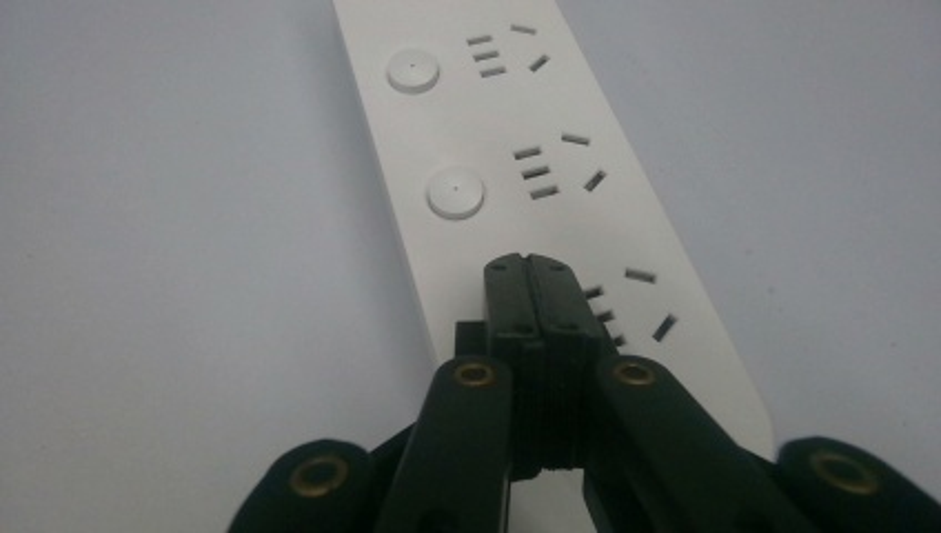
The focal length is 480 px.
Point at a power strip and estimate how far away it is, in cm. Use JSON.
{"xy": [513, 174], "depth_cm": 12.6}
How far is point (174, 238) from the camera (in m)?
0.151
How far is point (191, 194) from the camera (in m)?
0.157
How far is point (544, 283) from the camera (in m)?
0.086
